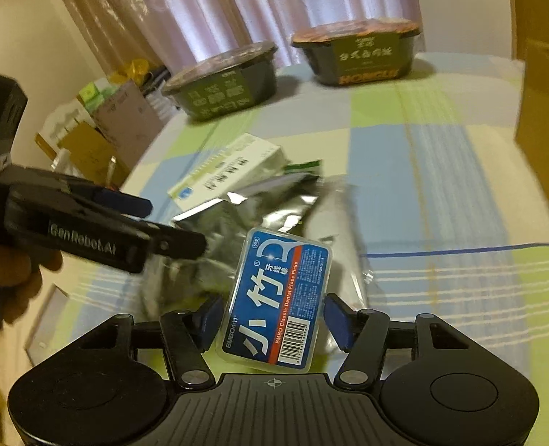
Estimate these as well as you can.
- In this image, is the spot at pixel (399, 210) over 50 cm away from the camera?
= no
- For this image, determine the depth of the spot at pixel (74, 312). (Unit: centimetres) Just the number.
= 26.3
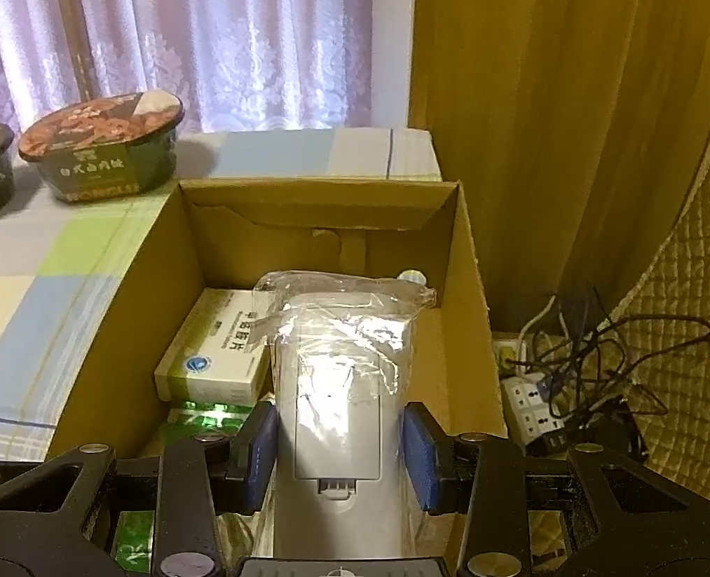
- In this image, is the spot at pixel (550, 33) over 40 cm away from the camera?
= yes
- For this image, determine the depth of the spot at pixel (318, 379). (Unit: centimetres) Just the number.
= 13.9
